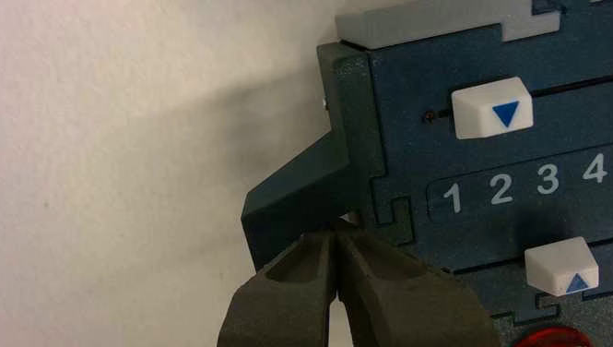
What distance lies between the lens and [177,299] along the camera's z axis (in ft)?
0.77

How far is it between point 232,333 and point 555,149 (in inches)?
5.14

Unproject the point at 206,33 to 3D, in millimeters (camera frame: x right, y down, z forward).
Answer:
(-47, -65, 183)

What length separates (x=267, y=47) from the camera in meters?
0.19

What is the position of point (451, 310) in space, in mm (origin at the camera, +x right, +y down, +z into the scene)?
(27, 26, 75)

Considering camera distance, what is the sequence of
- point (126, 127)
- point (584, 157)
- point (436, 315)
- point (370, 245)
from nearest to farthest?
point (436, 315)
point (370, 245)
point (584, 157)
point (126, 127)

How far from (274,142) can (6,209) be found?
0.15m

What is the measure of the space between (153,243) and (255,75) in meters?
0.11

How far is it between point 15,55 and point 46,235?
0.311 ft

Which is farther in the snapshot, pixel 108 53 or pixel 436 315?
pixel 108 53

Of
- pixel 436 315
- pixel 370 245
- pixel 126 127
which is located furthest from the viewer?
pixel 126 127

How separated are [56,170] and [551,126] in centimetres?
22.5

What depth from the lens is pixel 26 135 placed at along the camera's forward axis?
197 mm

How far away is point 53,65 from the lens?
18.6cm

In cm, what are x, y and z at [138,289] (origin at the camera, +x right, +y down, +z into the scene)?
(-9.6, 6.6, 23.0)

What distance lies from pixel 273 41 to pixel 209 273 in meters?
0.13

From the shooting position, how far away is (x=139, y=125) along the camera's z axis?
197 millimetres

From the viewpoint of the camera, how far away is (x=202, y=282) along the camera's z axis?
0.754 feet

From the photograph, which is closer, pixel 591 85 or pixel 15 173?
pixel 591 85

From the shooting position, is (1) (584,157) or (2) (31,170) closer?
(1) (584,157)

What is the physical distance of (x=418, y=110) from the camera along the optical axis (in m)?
0.14

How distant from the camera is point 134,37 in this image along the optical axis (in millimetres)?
182

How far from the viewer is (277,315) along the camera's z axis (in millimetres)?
75
